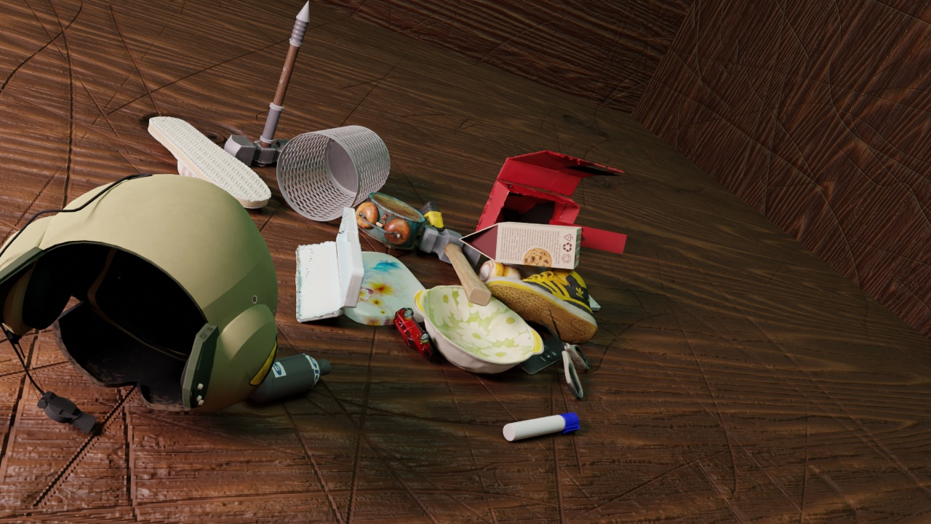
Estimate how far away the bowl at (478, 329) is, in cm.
104.1
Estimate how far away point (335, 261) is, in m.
0.97
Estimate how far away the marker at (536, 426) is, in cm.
94.7
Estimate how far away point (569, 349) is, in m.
1.10
